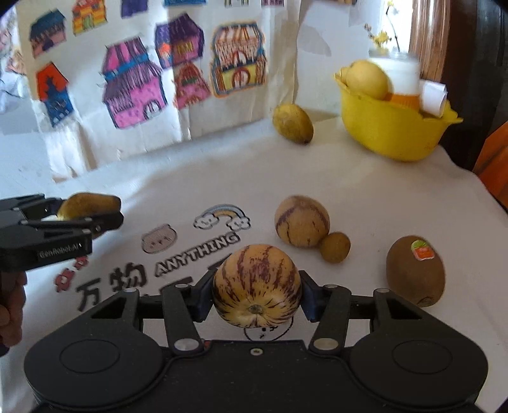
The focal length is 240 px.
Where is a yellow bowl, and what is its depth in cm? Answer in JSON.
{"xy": [391, 127], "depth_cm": 26.2}
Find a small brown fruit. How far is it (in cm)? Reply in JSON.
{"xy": [335, 252], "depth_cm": 19.6}
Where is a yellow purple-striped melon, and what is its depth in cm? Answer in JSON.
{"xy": [256, 289], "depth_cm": 10.8}
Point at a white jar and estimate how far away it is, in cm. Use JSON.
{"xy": [400, 76], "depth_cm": 23.7}
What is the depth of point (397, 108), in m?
0.227
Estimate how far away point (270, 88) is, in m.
0.318
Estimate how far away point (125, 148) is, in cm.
26.4
